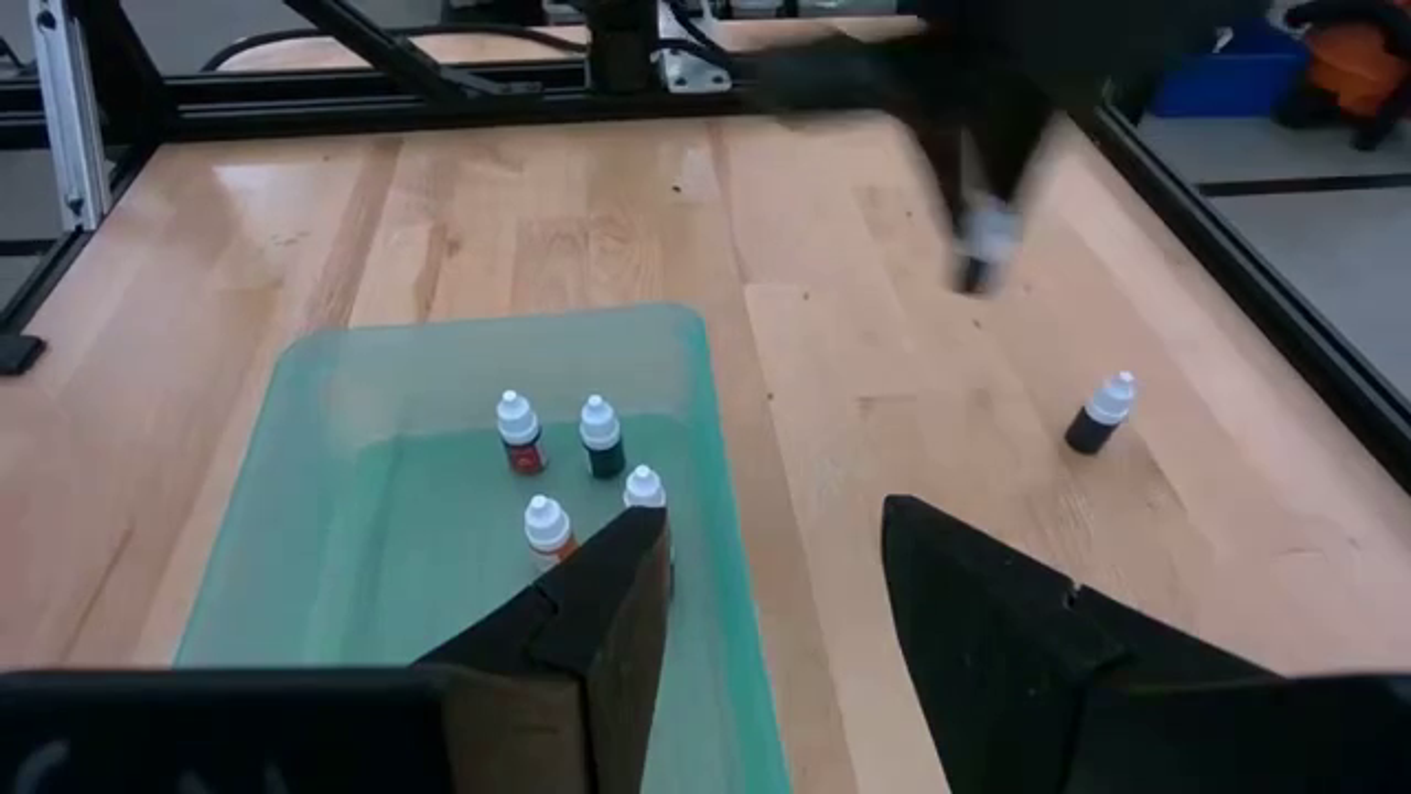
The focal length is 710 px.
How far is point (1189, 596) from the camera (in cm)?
30.7
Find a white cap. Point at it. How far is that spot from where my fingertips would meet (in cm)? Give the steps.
Where the fingertips would meet: pixel (779, 519), depth: about 10.9 cm
White cap: pixel (545, 519), depth: about 28.7 cm
Ahead = object depth - fingertip depth = 28.7 - 10.9 = 17.8 cm
Right of the fingertips: about -7.7 cm
Down from the fingertips: about 3.0 cm
Total distance = sqrt(ahead^2 + right^2 + down^2) = sqrt(17.8^2 + (-7.7)^2 + 3.0^2) = 19.6 cm
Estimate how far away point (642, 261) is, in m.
0.456
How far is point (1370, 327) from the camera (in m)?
1.622
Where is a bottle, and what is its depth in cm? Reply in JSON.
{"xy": [600, 428], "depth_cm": 32.3}
